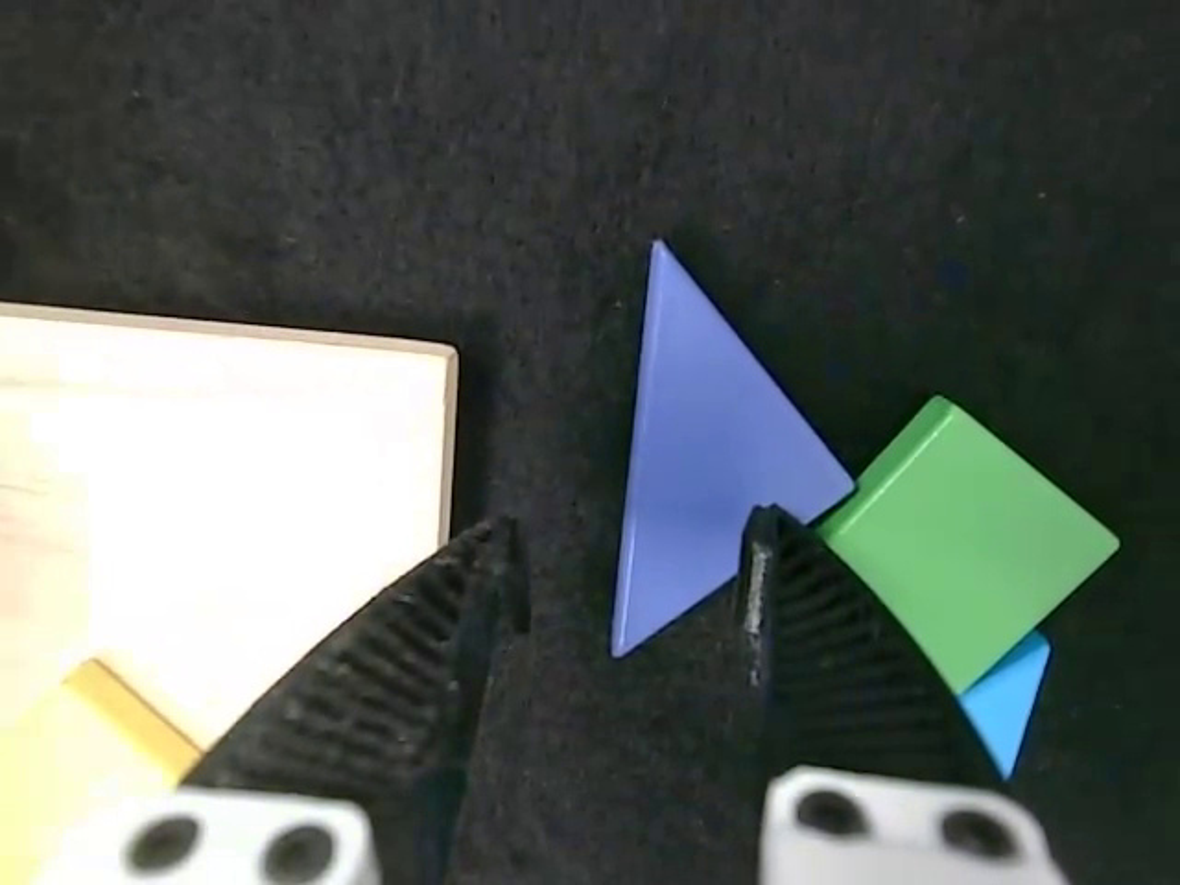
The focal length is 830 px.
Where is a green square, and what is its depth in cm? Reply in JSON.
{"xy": [967, 535], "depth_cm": 12.7}
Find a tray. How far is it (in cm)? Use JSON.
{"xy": [222, 500], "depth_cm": 13.8}
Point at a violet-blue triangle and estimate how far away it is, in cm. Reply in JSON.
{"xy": [710, 443], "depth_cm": 12.4}
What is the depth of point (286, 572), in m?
0.141
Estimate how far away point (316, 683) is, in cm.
9.1
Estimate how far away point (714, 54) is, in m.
0.118
